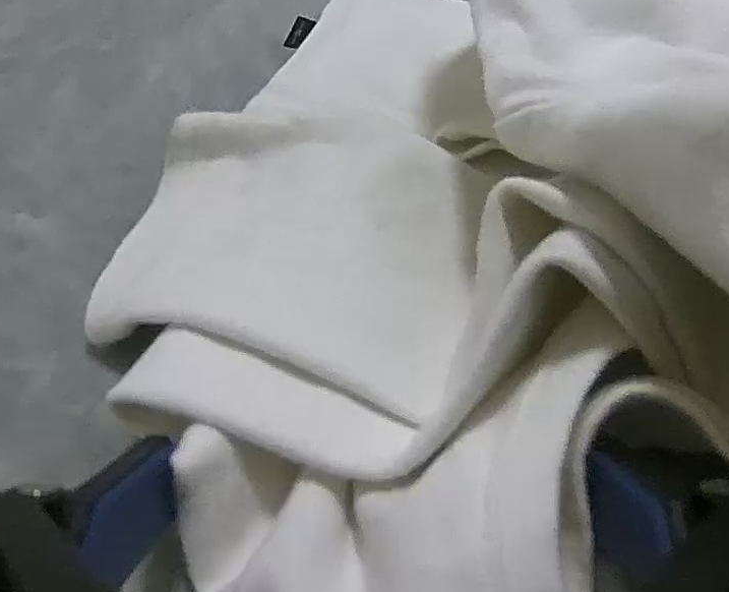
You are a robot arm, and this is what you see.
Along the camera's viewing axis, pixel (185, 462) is 6 inches out.
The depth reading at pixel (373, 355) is 7 inches.
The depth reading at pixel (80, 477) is 7 inches.
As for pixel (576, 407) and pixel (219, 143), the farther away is pixel (219, 143).
